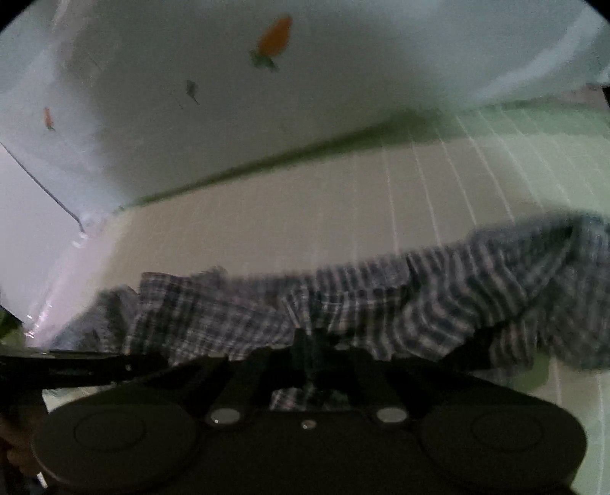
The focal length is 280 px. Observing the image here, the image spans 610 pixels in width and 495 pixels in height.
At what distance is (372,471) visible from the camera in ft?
0.130

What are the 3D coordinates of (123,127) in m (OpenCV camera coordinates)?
(-0.325, -0.241, 0.374)

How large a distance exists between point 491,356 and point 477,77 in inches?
12.46

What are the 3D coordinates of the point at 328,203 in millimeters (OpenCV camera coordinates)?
(18, -61, 273)

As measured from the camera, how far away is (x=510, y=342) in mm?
125

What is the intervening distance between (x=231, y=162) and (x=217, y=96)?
112 mm

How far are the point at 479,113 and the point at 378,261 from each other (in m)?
0.269

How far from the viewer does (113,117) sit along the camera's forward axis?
356 millimetres

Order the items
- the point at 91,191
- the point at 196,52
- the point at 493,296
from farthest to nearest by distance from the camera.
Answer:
the point at 91,191 → the point at 196,52 → the point at 493,296

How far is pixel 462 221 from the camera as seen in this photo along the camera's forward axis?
8.11 inches

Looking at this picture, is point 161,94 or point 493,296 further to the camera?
point 161,94

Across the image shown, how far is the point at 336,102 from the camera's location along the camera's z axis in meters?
0.274

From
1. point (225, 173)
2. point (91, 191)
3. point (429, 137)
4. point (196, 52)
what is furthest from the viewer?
point (91, 191)

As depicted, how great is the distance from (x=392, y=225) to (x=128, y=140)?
1.546ft

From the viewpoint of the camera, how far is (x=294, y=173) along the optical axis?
1.079 feet

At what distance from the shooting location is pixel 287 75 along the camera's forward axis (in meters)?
0.247

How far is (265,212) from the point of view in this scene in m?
0.303

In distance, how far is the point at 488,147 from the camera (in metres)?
0.244

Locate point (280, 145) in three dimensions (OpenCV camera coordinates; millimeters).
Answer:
(-39, -157, 347)

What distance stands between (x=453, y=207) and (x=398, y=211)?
49 millimetres

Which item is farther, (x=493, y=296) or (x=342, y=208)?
(x=342, y=208)

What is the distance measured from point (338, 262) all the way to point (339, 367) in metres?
0.142

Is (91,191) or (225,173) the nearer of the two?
(225,173)
